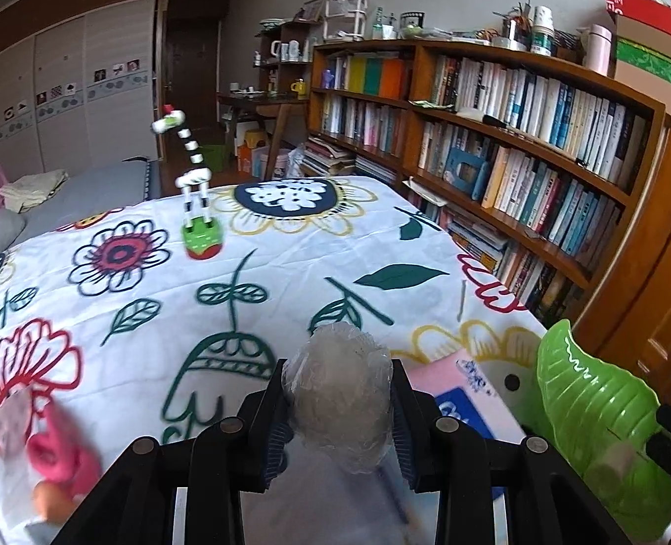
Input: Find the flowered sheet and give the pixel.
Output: [290, 267]
